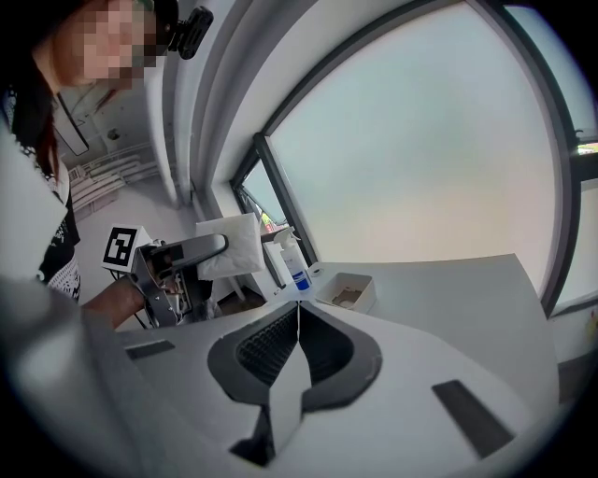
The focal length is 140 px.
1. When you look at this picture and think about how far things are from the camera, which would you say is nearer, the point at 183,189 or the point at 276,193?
the point at 276,193
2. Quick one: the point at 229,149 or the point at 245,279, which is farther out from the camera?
the point at 245,279
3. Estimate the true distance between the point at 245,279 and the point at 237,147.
around 208.9 centimetres
